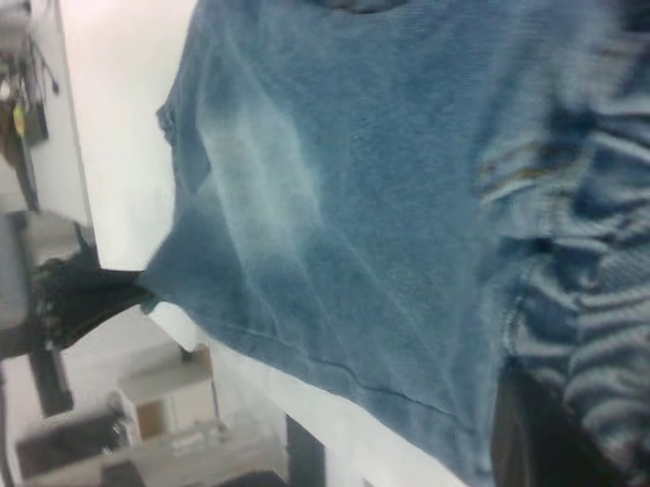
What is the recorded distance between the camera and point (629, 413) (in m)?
0.106

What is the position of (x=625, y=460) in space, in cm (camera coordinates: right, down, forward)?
(5.3, 3.6, 10.7)

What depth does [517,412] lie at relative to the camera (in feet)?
0.343

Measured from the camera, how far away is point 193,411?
2.277 meters

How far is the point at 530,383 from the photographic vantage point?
0.117 m

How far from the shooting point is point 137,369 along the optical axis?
97.39 inches

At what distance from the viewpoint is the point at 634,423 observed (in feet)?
0.341

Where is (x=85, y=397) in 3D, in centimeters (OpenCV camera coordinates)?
(-90.6, 57.7, 241.9)

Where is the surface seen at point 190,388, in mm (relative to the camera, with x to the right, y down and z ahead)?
(-471, 510, 2267)

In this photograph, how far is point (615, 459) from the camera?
0.361ft

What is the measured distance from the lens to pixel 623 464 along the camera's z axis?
0.108 metres

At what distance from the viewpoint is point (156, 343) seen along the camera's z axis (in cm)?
249.4
